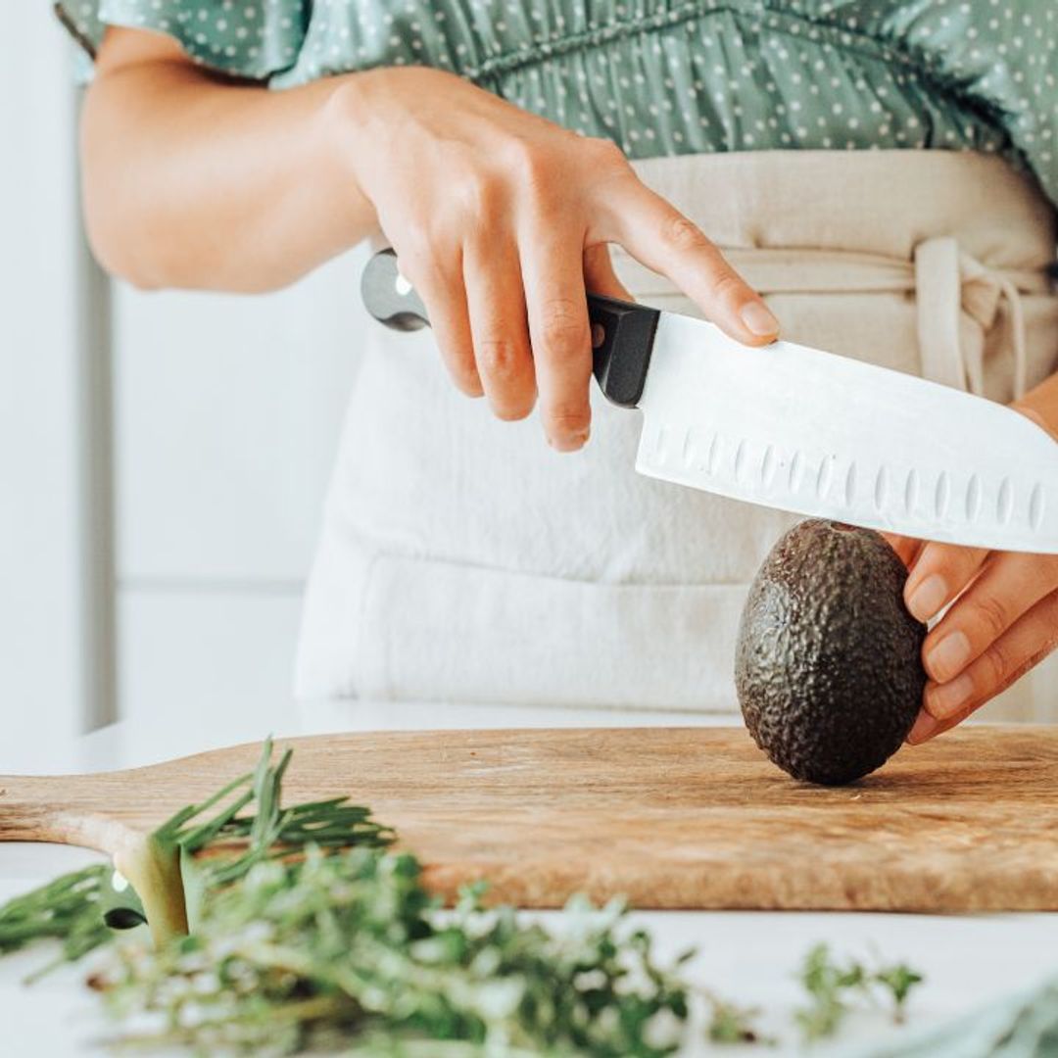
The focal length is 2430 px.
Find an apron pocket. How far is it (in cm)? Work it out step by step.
Pixel: (544, 640)
Edge pixels: (360, 627), (731, 649)
Size in the image = sqrt((731 - 360)^2 + (649 - 627)^2) = 372 px
True size ≈ 17.8 cm
Distance from the camera = focal length * true size / size in the image = 2430 * 17.8 / 372 = 116.3 cm
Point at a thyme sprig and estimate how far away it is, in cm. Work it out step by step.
Pixel: (844, 985)
Edge pixels: (794, 1013), (922, 976)
Size in the image = sqrt((922 - 794)^2 + (1013 - 976)^2) = 133 px
True size ≈ 3.9 cm
Distance from the camera = focal length * true size / size in the image = 2430 * 3.9 / 133 = 71.3 cm
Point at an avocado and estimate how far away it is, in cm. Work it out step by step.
Pixel: (830, 653)
Edge pixels: (830, 523), (830, 783)
Size in the image = 783 - 523 = 260 px
True size ≈ 9.9 cm
Distance from the camera = focal length * true size / size in the image = 2430 * 9.9 / 260 = 92.5 cm
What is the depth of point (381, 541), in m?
1.206
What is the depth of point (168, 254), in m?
1.220
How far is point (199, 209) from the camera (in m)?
1.175
